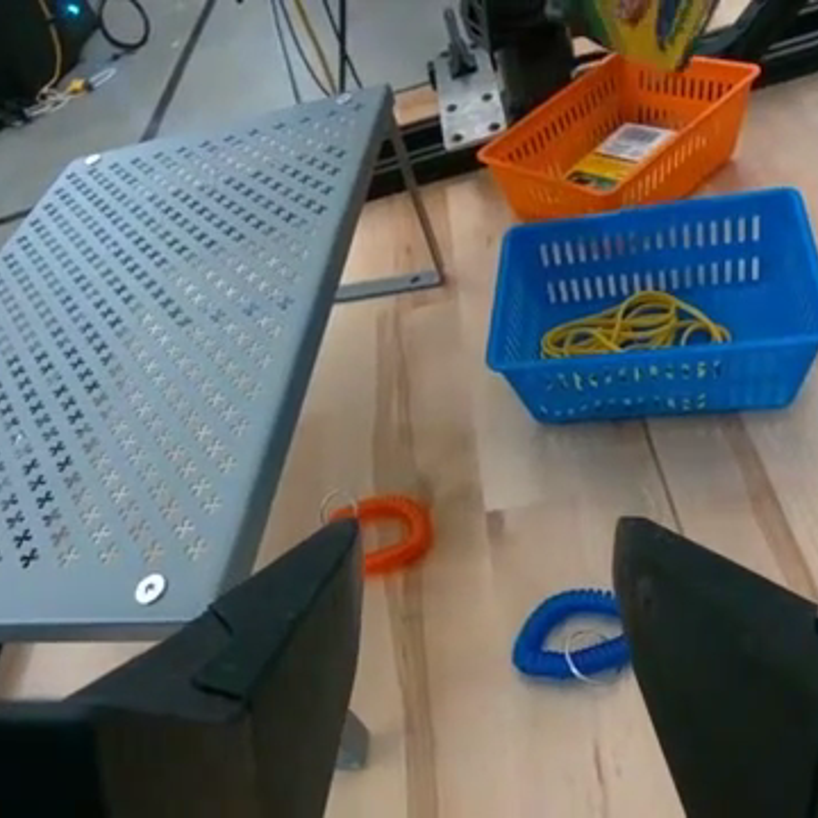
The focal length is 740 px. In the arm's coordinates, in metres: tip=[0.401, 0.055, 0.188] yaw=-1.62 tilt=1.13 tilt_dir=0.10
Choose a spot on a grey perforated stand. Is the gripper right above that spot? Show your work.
Grey perforated stand: at (35, 510)
Spot straight below the gripper: below the image
Offset right in the image ~ -0.174 m
Offset up in the image ~ 0.089 m
Image right, in the arm's axes = (cos(yaw), sin(yaw)) = (cos(-1.62), sin(-1.62)) = (-0.049, -0.999)
Image up, in the arm's axes = (-sin(yaw), cos(yaw)) = (0.999, -0.049)
Move = offset right * image right + offset up * image up = -0.174 * (-0.049, -0.999) + 0.089 * (0.999, -0.049) = (0.097, 0.169) m
New position = tip + move = (0.401, 0.055) + (0.097, 0.169) = (0.498, 0.224) m
Distance to move = sqrt(0.097**2 + 0.169**2) = 0.195 m
Lined up (within 0.02 m)? 0.195 >= 0.02, so no
